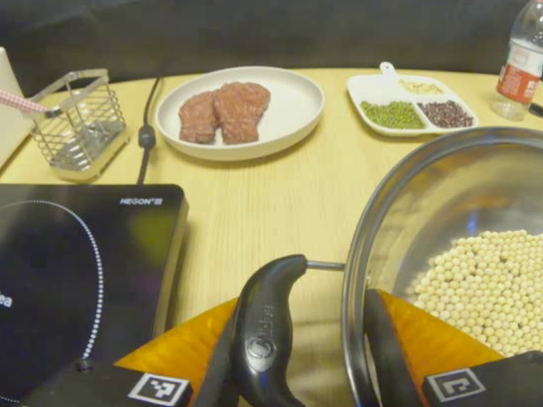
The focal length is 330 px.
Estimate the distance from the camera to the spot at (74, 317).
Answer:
15.9 cm
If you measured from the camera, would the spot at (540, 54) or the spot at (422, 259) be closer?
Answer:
The spot at (422, 259)
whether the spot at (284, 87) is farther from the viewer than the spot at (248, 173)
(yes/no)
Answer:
Yes
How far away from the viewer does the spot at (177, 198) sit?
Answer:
23.3 cm
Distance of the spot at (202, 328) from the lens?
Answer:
11.6 cm
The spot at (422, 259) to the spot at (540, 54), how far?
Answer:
38.1 cm
